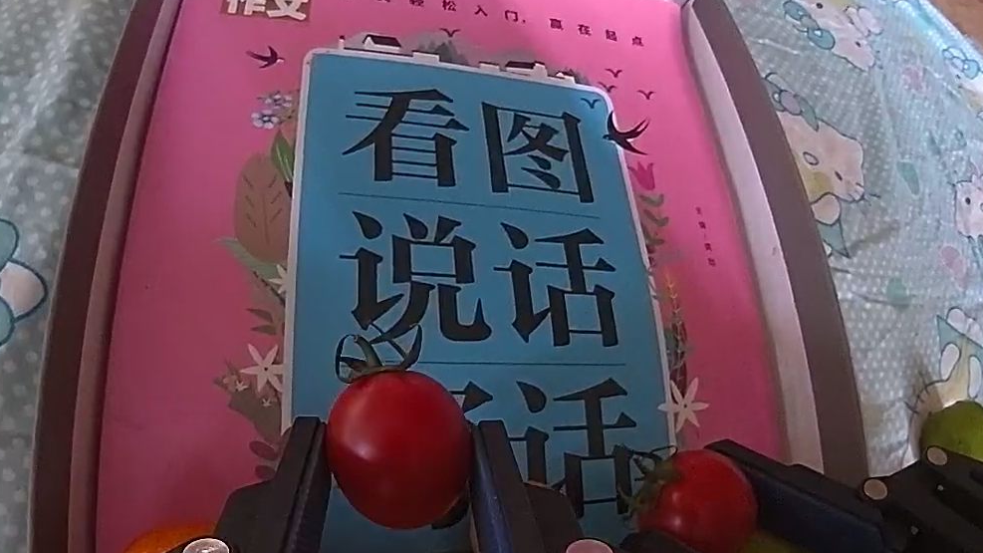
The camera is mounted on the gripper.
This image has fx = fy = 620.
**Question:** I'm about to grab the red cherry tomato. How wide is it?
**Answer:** 2.8 centimetres

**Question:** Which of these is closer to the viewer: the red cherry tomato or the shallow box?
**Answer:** The red cherry tomato

